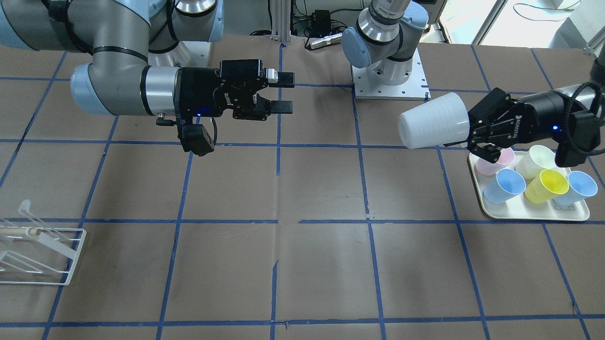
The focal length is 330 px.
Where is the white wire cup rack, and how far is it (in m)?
(31, 253), 0.780 m
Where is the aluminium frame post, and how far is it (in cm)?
(280, 9), 109.2 cm
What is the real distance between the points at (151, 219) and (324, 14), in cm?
197.4
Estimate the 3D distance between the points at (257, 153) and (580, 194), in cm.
86.4
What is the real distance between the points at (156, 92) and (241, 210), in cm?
44.3
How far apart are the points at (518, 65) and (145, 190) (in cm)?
130.6
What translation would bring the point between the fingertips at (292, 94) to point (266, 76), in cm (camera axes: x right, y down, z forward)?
-3.5, -1.1, -6.0
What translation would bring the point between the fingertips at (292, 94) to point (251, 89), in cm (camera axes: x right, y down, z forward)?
-5.8, 0.5, -4.8
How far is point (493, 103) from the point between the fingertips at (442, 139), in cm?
8.6
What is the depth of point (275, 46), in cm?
116.6
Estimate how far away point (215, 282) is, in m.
0.771
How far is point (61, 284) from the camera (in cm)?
74.5
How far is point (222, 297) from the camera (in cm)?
75.5
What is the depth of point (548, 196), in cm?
86.9
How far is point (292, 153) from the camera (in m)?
0.953
